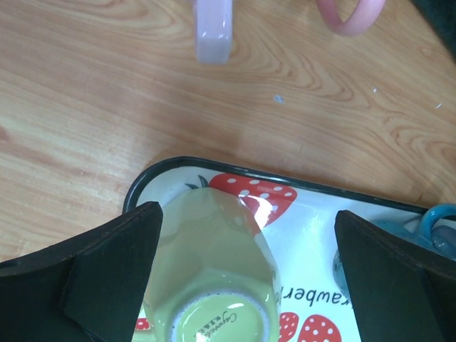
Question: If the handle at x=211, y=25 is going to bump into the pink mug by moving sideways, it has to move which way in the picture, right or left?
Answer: Right.

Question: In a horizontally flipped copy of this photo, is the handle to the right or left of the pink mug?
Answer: Right.

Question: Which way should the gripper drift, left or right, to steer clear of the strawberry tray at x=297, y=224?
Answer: Left.

